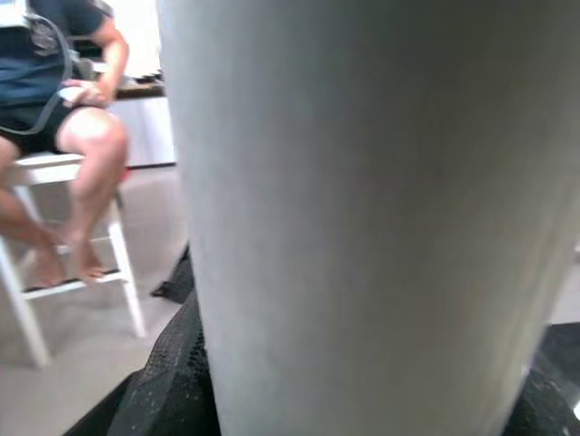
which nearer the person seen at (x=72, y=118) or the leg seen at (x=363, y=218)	leg
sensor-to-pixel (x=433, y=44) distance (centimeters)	4.2
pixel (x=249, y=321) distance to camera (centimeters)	6.1
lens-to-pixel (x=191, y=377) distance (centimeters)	6.2
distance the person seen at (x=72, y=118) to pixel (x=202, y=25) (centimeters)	117.2
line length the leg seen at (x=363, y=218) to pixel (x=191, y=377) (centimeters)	4.0
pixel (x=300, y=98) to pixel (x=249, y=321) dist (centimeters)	3.6
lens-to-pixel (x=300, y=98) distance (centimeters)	4.6
